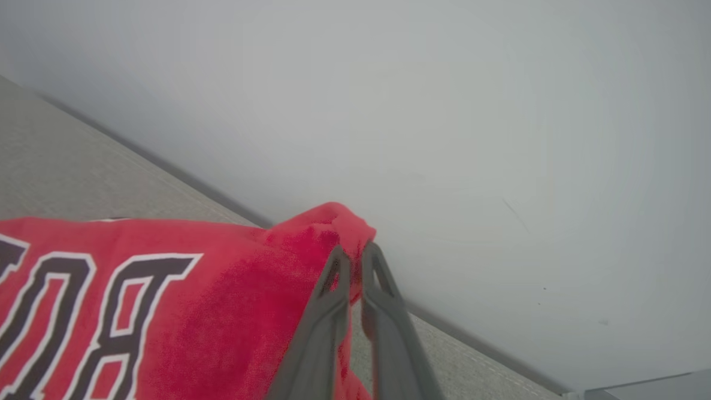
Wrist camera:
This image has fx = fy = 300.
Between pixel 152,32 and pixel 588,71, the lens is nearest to pixel 588,71.
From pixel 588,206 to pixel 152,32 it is 366 mm.
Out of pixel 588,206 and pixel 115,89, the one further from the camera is pixel 115,89.
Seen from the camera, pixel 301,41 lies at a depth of 199 mm.
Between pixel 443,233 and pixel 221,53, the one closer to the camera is pixel 221,53.
